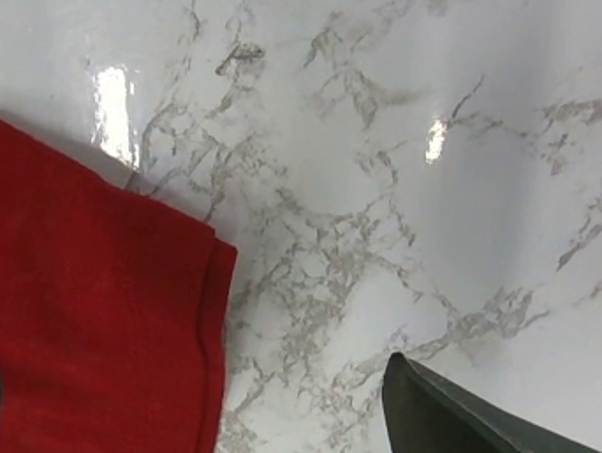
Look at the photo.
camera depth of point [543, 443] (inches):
3.9
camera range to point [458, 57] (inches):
7.0
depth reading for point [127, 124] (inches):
7.4
